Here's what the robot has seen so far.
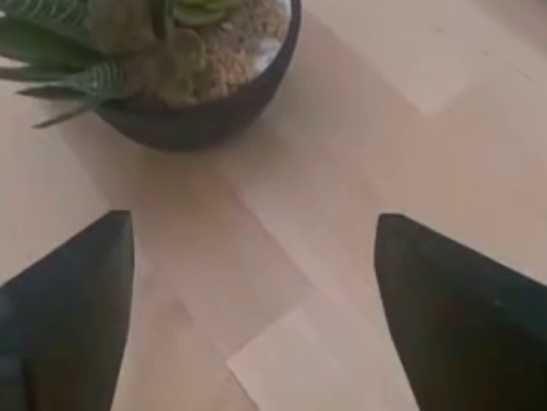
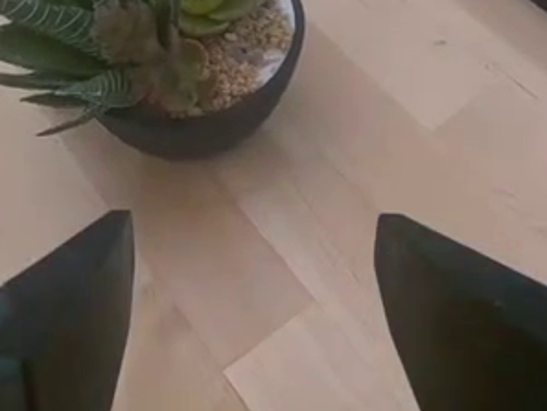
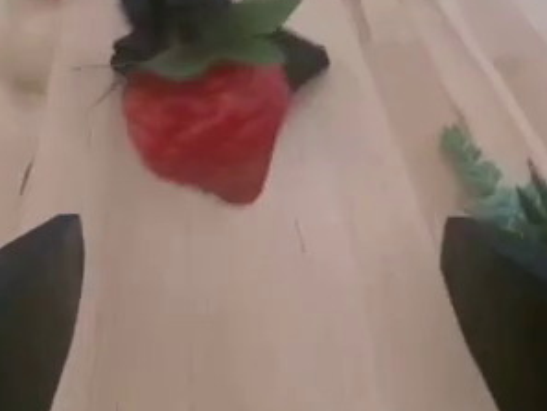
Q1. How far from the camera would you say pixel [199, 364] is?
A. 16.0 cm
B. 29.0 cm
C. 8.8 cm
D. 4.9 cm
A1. B

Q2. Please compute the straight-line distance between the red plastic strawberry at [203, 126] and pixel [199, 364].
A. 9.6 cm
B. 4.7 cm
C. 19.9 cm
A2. C

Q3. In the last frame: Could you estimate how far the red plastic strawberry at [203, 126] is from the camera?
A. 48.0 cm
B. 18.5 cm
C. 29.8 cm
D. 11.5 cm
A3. D

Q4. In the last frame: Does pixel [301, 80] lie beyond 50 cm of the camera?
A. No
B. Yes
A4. A

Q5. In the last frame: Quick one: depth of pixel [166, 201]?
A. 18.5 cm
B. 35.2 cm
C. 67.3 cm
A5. B

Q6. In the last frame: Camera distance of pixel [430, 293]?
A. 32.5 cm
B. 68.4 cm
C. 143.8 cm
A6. A

